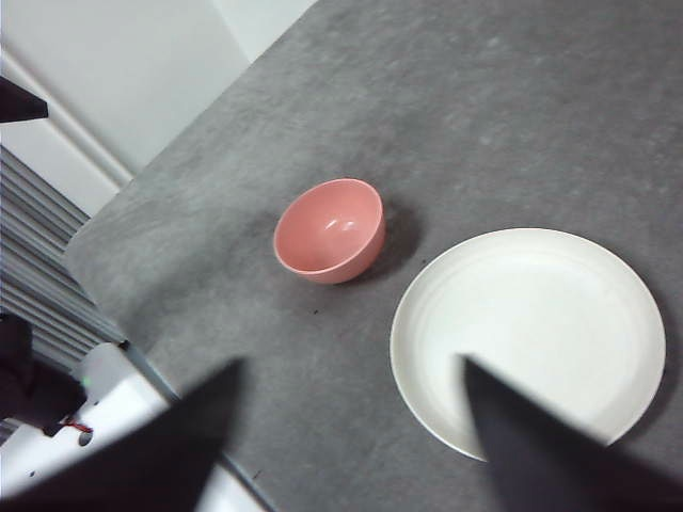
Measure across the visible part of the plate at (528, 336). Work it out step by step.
Real size ≈ 20.3 cm
Edges: (391, 358), (663, 323)
Apparent size = √((663 − 391)² + (358 − 323)²) = 274 px
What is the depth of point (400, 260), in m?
0.497
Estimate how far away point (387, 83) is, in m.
0.687
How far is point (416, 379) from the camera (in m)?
0.401
